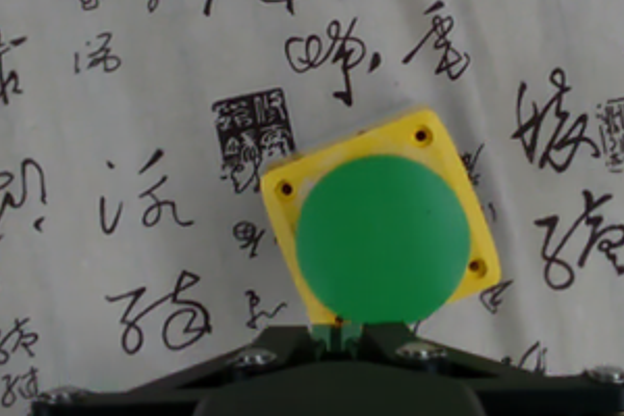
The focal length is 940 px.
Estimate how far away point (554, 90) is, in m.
0.40
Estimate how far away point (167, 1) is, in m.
0.40
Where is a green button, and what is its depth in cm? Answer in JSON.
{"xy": [383, 225], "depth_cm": 31.6}
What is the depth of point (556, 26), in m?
0.40
